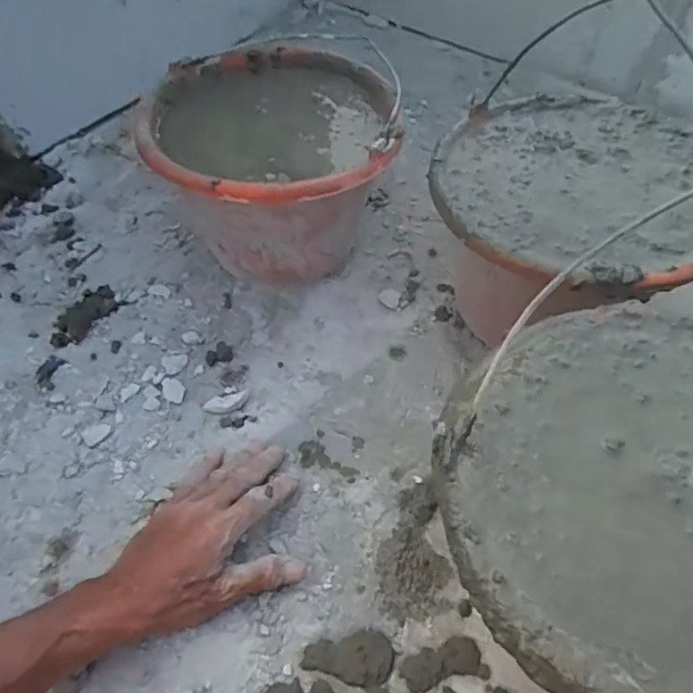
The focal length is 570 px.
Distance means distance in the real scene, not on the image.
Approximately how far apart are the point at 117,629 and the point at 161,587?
3.4 cm

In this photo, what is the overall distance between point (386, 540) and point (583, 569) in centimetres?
19.7

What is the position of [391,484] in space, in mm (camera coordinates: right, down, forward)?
(38, 115, 474)

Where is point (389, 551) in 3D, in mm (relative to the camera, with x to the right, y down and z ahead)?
(33, 159, 440)

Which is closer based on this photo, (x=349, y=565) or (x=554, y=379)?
(x=554, y=379)

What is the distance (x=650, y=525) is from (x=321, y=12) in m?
1.017

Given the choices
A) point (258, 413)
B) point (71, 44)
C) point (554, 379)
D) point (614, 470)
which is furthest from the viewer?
point (71, 44)

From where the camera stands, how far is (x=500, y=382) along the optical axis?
1.122ft

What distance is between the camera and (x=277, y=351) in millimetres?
564

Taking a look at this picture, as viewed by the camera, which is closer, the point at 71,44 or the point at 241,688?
the point at 241,688

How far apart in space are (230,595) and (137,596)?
0.206 ft

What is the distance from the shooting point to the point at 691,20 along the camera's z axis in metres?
0.723

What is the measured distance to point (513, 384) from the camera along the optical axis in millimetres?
341

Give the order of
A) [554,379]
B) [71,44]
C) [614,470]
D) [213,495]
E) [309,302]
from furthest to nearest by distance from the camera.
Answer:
1. [71,44]
2. [309,302]
3. [213,495]
4. [554,379]
5. [614,470]

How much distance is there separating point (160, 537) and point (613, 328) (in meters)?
0.342

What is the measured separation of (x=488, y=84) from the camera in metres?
0.876

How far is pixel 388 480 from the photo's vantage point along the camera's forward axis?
47.6 centimetres

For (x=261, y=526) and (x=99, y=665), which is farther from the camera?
(x=261, y=526)

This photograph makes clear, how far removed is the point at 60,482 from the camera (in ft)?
1.560

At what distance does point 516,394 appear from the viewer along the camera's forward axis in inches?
13.25

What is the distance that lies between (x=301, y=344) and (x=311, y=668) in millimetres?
289

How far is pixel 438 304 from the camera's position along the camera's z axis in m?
0.603

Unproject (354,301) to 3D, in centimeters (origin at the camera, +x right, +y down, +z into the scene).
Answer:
(0.8, -4.8, 60.6)
